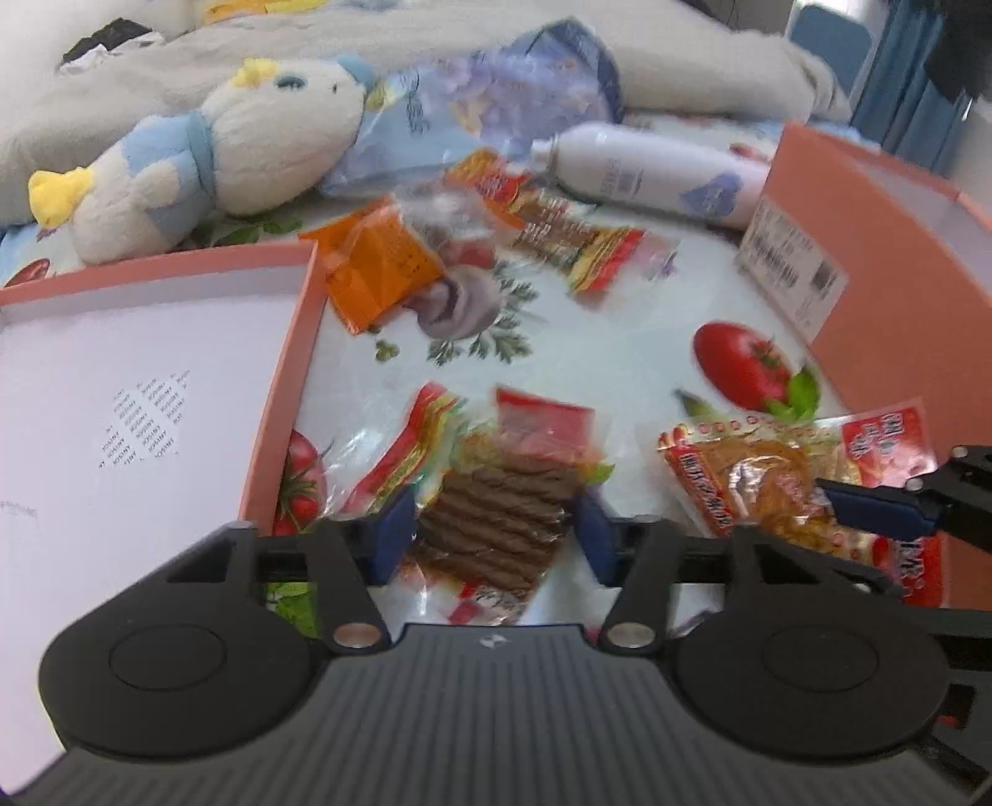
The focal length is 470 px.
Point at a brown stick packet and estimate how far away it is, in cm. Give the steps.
Position in the image: (496, 521)
Opposite edges: (436, 495), (562, 541)
Apparent span = sqrt((562 - 436)**2 + (541 - 495)**2) = 134 px
Actual span ~ 4.6 cm
Distance = focal length * actual span / apparent span = 470 * 4.6 / 134 = 16.1 cm
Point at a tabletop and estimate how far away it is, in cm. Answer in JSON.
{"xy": [620, 360], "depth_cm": 22.9}
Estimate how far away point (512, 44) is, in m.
0.33
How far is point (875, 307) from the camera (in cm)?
18.6
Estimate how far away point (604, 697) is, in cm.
4.7
